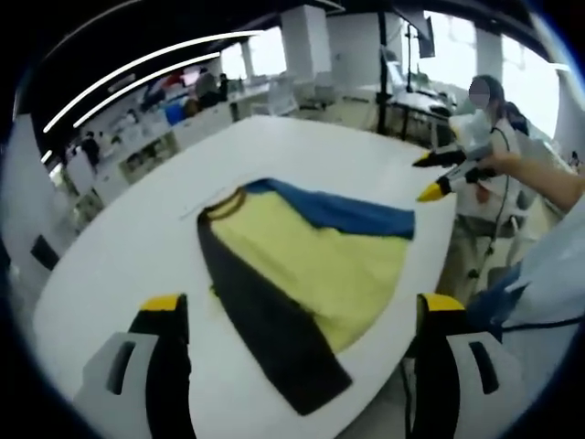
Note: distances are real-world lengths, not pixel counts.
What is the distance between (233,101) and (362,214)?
252.5cm

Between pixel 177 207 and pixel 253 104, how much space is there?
2019 millimetres

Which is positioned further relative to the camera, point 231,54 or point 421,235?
point 231,54

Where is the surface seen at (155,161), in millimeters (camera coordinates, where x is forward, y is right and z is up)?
(3040, -2941, 1080)

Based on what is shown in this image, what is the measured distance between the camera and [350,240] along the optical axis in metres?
0.36

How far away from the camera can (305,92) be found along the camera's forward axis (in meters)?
3.10

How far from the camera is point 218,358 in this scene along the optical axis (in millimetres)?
218

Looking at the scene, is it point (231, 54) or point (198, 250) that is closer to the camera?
point (198, 250)

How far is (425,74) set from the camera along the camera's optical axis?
202.0 centimetres

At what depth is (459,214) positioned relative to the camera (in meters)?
0.83

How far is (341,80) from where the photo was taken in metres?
4.12

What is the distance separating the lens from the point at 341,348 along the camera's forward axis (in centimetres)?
22.0

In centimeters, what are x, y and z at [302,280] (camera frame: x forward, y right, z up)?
(30.6, 0.3, -10.8)

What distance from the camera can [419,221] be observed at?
1.203 ft

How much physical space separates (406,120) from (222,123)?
2.12 metres

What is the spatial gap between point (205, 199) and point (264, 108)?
1.91 metres

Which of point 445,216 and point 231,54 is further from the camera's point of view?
point 231,54

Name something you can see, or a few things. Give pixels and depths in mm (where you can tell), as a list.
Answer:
- long-sleeved shirt (306, 265): 327 mm
- white table (119, 247)
